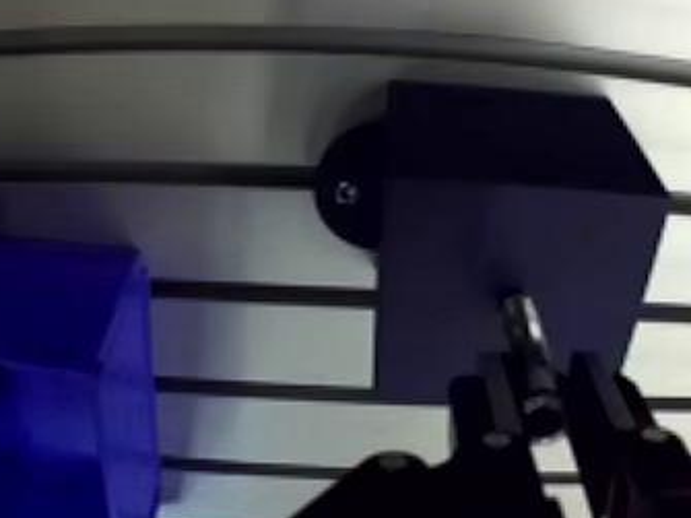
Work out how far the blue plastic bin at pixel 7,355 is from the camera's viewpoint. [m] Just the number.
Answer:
0.229
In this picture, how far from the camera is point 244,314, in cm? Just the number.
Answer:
30.8
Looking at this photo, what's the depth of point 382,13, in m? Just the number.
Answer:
0.240
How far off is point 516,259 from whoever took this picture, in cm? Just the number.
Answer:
20.5
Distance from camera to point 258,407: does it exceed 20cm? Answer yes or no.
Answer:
Yes.
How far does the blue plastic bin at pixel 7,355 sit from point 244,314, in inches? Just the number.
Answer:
4.1
